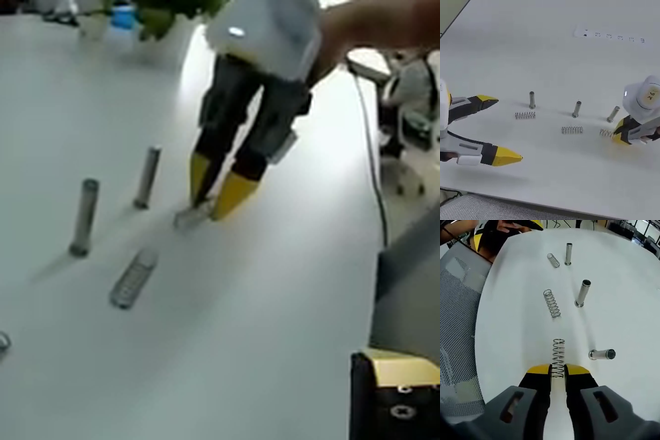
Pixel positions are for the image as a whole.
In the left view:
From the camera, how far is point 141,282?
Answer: Approximately 286mm.
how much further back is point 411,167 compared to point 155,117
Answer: Looks like 2922mm.
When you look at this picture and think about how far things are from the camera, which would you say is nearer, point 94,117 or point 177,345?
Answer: Point 177,345 is nearer.
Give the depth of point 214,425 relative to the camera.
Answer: It's roughly 210mm from the lens.
